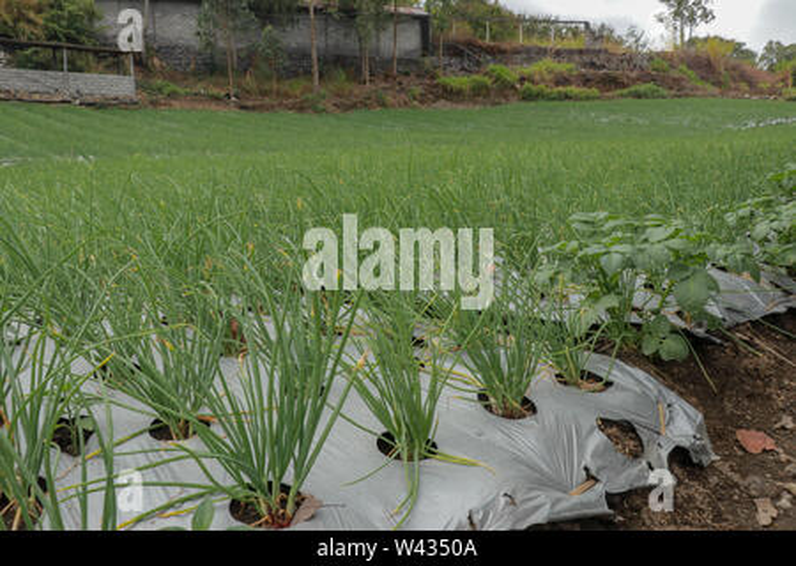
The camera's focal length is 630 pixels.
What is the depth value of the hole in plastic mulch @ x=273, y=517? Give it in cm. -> The hole in plastic mulch @ x=273, y=517 sits about 83.9 cm away.
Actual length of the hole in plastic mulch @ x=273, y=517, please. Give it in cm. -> 9.7 cm.
